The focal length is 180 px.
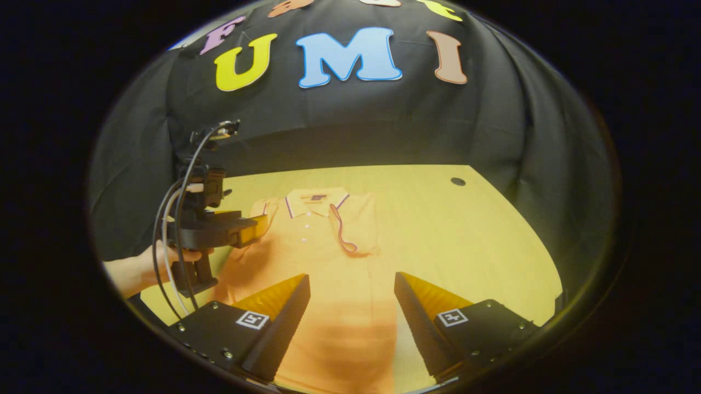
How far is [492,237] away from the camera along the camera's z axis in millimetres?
298

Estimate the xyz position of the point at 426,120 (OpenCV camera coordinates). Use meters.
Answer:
(0.267, -0.327, 0.519)

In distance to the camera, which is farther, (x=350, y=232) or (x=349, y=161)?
(x=349, y=161)

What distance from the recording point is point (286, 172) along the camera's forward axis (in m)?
0.614

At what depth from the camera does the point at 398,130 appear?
1.799 feet

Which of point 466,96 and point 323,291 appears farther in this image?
point 466,96

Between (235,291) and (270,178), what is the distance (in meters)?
0.460

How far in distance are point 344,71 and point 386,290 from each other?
2.249 feet

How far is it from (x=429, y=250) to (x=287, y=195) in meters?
0.390

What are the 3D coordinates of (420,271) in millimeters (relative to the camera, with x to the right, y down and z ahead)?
(122, 139, 267)

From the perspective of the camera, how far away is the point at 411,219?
377 millimetres

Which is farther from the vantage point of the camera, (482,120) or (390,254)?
(482,120)

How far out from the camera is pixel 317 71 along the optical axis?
16.93 inches

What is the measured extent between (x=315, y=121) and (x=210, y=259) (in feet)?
1.844

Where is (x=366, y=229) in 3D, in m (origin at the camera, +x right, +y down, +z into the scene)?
(0.030, 0.064, 0.347)

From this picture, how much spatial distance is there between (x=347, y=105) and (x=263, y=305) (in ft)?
1.990

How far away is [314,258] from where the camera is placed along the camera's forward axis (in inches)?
11.98

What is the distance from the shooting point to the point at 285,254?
313mm

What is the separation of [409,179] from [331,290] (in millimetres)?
423

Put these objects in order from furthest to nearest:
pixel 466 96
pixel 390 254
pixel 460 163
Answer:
pixel 460 163
pixel 466 96
pixel 390 254

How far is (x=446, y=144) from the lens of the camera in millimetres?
565

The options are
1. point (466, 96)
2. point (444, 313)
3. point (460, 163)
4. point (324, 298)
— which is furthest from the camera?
point (460, 163)

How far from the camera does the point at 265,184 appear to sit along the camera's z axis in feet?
1.811
